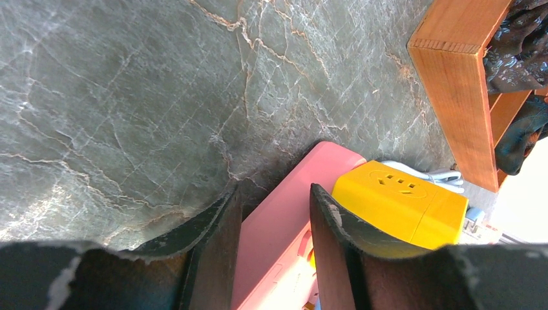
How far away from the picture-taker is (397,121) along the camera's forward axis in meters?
0.24

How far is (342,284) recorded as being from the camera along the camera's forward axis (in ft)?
0.24

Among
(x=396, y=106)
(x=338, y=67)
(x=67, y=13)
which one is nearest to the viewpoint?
(x=67, y=13)

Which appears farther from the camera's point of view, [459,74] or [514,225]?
[514,225]

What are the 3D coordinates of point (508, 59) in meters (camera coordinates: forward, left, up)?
(0.181, -0.151, 0.063)

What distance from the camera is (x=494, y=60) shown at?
18.2 centimetres

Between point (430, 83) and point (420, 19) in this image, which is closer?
point (420, 19)

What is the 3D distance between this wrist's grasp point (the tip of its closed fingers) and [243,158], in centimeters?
2.5

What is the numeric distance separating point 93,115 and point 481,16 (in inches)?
8.89

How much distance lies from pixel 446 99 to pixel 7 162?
0.933ft

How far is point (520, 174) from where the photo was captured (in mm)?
678

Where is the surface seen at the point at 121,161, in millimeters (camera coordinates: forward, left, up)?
(115, 65, -2)

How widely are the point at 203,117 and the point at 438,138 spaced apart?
286 mm

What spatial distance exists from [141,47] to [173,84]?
0.70 inches

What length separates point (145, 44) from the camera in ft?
0.34

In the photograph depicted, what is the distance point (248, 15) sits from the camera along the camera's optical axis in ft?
0.41

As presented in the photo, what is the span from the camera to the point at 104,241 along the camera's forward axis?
0.12m

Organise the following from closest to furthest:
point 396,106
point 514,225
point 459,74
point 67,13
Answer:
point 67,13 < point 459,74 < point 396,106 < point 514,225

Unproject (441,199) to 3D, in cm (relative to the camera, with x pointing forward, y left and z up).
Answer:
(14.6, -8.6, -2.3)

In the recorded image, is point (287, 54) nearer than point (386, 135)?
Yes

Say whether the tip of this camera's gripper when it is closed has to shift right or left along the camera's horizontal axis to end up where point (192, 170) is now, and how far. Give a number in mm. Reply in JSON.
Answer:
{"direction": "left", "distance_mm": 40}

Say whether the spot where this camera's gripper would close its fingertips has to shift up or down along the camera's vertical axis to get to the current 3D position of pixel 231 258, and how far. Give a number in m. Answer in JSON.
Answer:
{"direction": "down", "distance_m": 0.023}

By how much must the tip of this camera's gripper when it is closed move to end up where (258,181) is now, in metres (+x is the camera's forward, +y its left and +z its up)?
(0.018, 0.010, 0.003)

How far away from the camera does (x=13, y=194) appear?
0.10 metres

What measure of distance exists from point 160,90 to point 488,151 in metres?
0.33

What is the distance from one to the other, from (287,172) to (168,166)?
77 millimetres

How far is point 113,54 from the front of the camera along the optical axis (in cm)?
9.9
